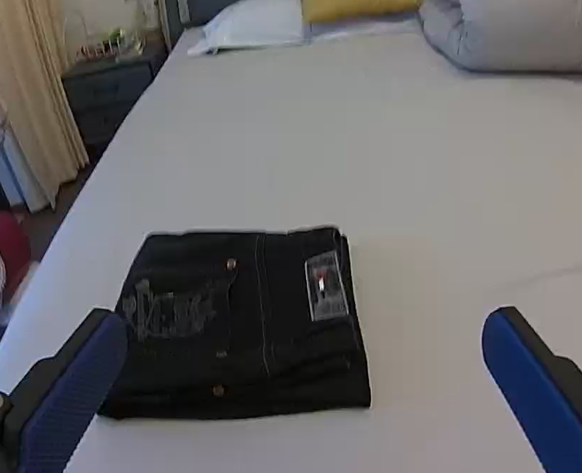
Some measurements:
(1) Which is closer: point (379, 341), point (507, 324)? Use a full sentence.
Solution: Measured from the camera, the closer of point (379, 341) and point (507, 324) is point (507, 324).
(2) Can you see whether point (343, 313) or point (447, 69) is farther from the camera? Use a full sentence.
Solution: Between point (343, 313) and point (447, 69), the object deeper in the scene is point (447, 69).
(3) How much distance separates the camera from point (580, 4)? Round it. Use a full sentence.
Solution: Looking through the camera, point (580, 4) is about 72 cm away.
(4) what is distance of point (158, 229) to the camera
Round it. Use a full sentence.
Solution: Point (158, 229) lies at roughly 61 cm from the camera.
